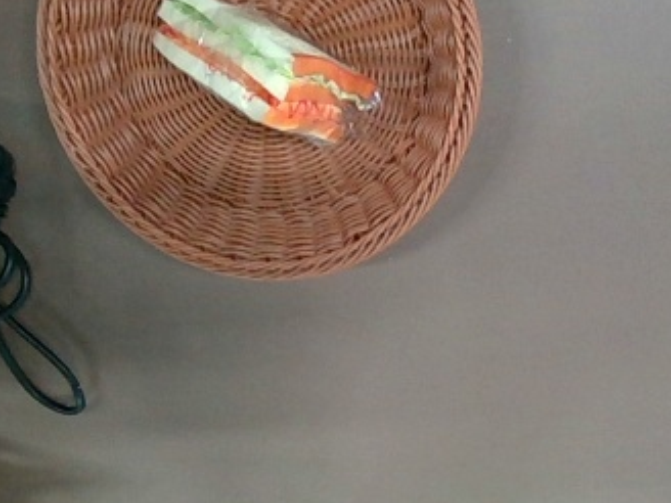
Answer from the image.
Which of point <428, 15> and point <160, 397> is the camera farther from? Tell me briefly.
Of point <428, 15> and point <160, 397>, the one sitting further away is point <160, 397>.

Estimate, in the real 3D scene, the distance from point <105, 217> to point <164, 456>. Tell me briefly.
Point <105, 217> and point <164, 456> are 0.217 meters apart.

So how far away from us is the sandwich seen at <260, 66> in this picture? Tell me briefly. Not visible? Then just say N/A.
From where the picture was taken, the sandwich seen at <260, 66> is about 0.466 meters away.

